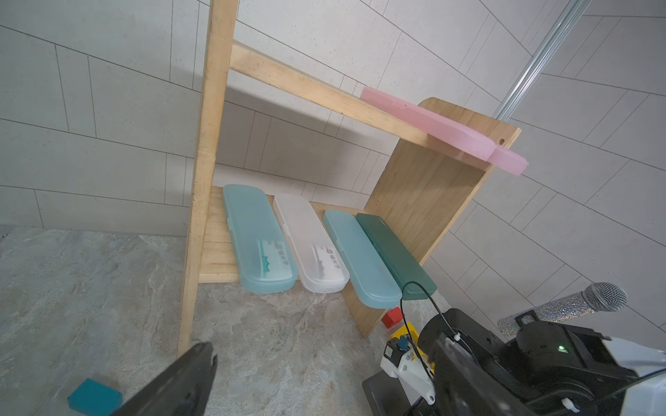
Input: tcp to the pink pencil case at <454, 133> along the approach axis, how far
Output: 19.1 cm in the pointing direction.
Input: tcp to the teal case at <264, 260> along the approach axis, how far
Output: 17.5 cm in the pointing direction.
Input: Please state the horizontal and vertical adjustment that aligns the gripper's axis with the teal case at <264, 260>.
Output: The gripper should go 7.4 cm left and 8.8 cm down.
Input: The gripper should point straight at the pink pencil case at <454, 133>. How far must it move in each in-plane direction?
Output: You'd go 13.6 cm right and 5.3 cm up.
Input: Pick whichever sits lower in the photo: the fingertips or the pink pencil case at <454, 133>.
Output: In the photo, the fingertips appear lower than the pink pencil case at <454, 133>.
